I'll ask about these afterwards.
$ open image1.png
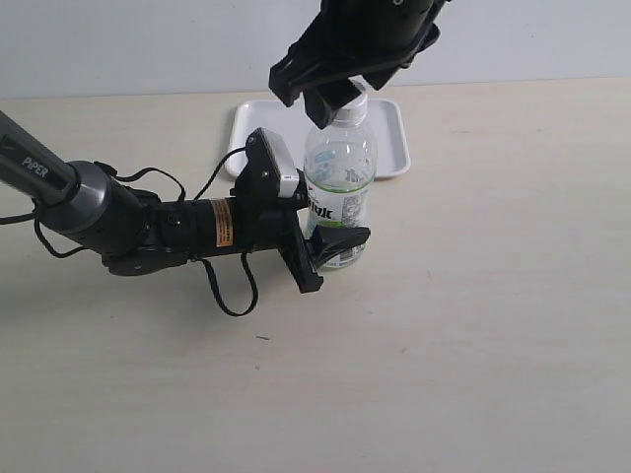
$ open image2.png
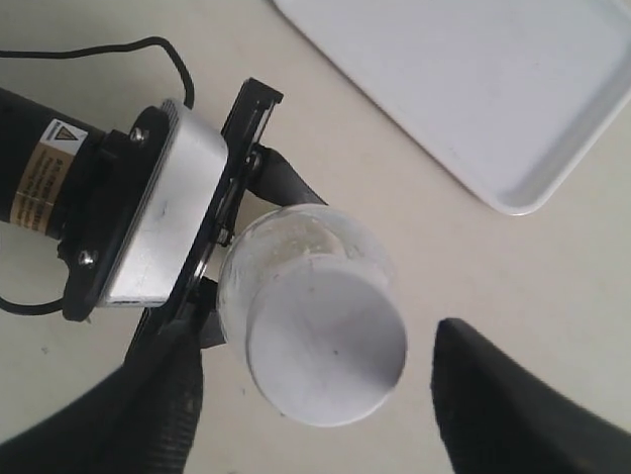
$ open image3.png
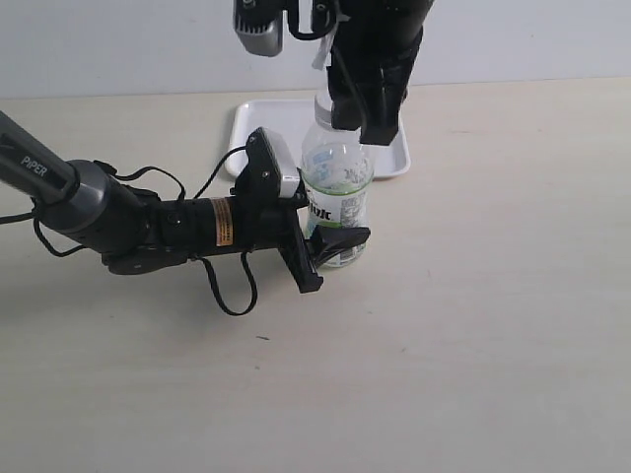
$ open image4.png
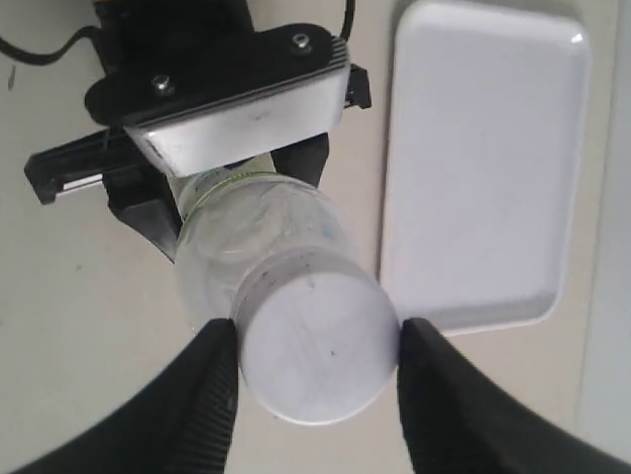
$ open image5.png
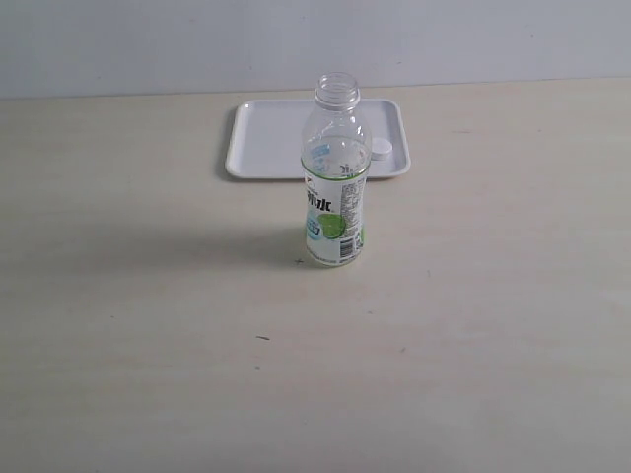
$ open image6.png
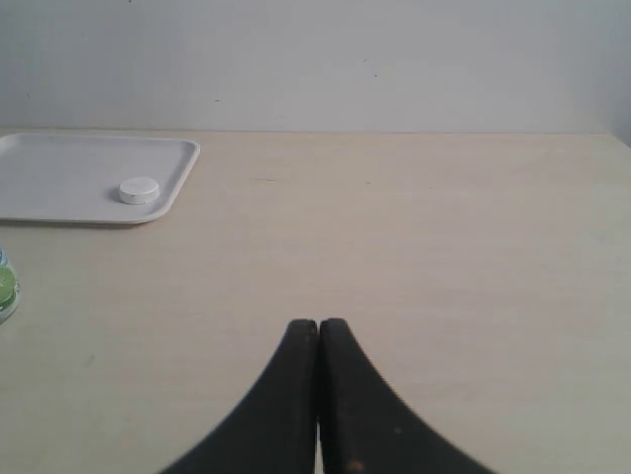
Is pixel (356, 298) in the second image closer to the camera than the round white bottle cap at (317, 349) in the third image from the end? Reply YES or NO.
NO.
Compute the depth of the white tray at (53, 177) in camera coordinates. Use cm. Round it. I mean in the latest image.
56
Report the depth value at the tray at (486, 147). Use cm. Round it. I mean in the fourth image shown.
41
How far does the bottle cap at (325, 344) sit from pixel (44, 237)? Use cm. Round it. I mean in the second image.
27
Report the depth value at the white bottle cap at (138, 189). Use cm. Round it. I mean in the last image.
52
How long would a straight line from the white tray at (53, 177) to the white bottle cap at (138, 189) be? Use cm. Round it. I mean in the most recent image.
12
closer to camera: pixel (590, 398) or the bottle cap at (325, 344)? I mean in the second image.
bottle cap at (325, 344)
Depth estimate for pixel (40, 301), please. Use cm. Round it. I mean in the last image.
40
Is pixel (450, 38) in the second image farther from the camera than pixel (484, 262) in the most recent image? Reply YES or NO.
NO.
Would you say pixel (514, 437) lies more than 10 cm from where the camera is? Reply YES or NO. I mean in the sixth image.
YES.
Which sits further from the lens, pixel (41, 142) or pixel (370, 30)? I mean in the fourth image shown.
pixel (370, 30)
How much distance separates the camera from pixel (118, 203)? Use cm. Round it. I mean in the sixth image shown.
52
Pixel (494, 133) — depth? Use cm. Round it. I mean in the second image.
37
